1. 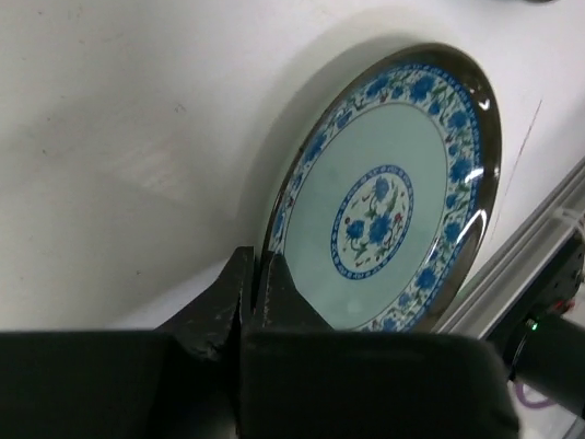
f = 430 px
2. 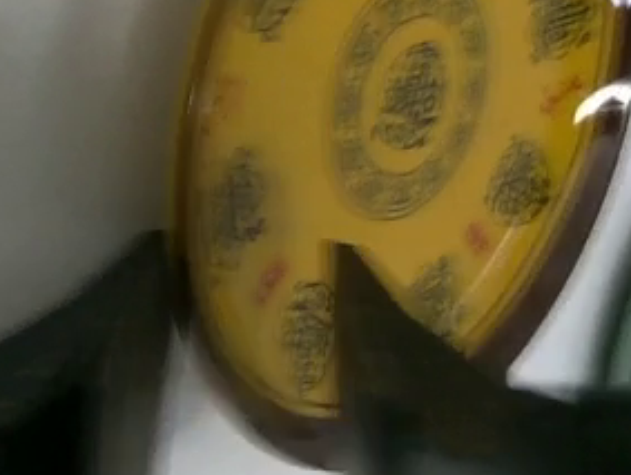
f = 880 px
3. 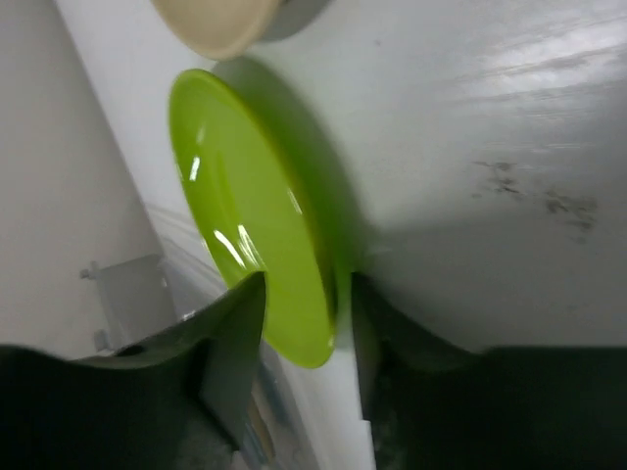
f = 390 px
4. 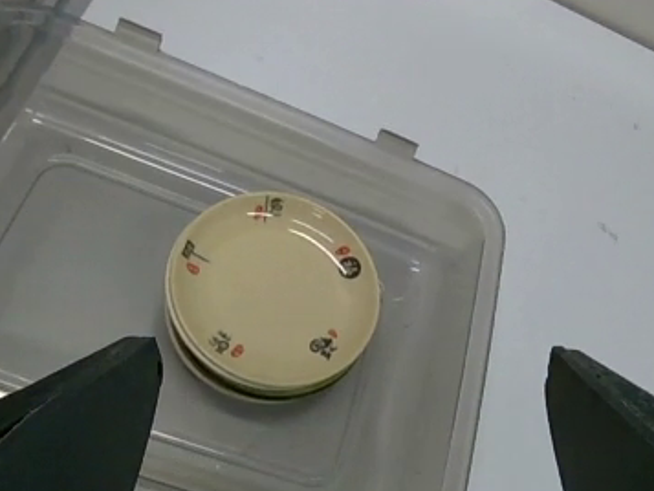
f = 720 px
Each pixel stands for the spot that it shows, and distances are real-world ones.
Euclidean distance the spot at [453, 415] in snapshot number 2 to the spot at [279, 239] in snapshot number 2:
92 mm
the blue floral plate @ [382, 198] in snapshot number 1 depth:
188 mm
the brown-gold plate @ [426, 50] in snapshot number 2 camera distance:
181 mm
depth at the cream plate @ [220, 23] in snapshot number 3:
138 mm
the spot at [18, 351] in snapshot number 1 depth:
33 mm
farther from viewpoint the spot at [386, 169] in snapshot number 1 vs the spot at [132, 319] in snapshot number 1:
the spot at [386, 169] in snapshot number 1
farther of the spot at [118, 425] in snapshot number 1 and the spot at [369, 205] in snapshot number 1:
the spot at [369, 205] in snapshot number 1
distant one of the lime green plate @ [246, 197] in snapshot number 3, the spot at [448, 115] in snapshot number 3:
the lime green plate @ [246, 197] in snapshot number 3
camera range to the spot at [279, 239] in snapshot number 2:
166 mm
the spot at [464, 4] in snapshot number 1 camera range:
188 mm
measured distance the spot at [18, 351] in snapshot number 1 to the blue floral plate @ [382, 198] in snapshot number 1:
168 mm
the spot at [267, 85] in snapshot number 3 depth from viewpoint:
149 mm
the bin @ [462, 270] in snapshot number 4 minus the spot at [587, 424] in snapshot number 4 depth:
474 mm
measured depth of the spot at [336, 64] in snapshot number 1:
154 mm
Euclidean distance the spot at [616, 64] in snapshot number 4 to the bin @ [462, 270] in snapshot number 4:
427 mm
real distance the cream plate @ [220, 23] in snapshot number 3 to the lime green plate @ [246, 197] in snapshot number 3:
81 mm
